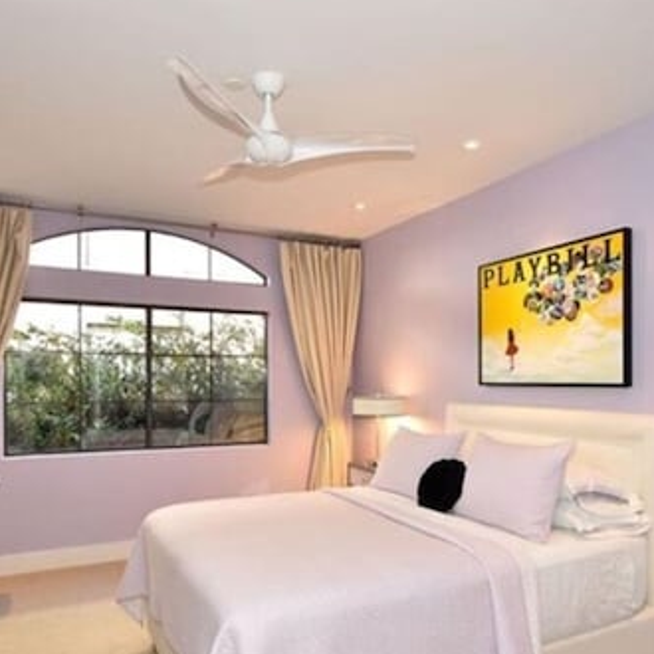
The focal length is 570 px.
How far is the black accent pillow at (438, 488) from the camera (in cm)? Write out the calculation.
Edge pixels: (441, 458), (441, 513)
True size ≈ 29.7 cm
Size in pixels = 513 - 458 = 55 px
Distance from the camera = focal length · true size / size in pixels = 570 · 29.7 / 55 = 307.8 cm
